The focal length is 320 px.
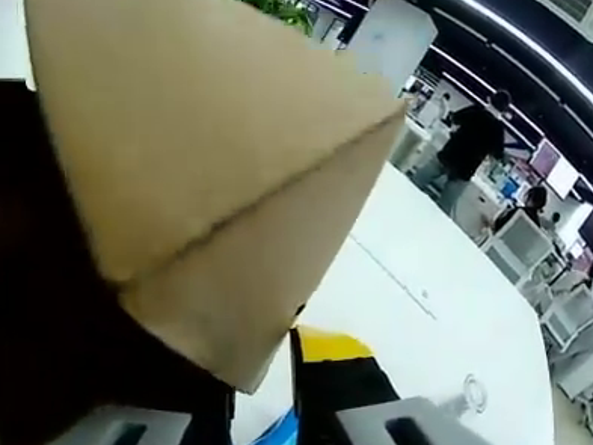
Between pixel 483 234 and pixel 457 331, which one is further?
pixel 483 234

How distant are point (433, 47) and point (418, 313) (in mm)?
6335

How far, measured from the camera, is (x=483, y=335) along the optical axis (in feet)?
1.659

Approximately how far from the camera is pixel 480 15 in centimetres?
318.7

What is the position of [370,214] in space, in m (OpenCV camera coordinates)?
(0.145, -0.013, 0.613)

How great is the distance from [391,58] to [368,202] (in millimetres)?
5425

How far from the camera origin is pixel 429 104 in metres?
5.036

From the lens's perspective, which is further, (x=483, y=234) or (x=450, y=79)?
(x=450, y=79)

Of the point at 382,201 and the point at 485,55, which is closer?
the point at 382,201

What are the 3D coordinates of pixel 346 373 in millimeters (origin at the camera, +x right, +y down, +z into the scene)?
(15, 43, 83)

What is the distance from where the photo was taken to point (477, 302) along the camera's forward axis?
0.603 m

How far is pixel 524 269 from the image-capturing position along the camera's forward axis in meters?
2.038

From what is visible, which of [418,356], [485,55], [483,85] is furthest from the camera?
[483,85]

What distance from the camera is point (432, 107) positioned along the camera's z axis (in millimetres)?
5023

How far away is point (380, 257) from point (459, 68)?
6.205 metres

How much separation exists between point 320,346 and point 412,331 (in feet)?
1.176

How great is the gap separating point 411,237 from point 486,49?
538.9 cm

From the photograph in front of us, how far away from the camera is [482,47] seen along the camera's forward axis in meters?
4.124

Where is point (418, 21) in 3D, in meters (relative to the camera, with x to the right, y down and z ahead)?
(2.323, -3.499, 4.587)

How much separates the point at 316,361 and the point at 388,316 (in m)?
0.340

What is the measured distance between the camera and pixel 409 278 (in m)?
0.508

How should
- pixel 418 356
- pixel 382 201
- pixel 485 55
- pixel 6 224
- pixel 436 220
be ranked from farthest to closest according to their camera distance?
pixel 485 55
pixel 436 220
pixel 382 201
pixel 418 356
pixel 6 224

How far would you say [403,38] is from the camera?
4.796 meters
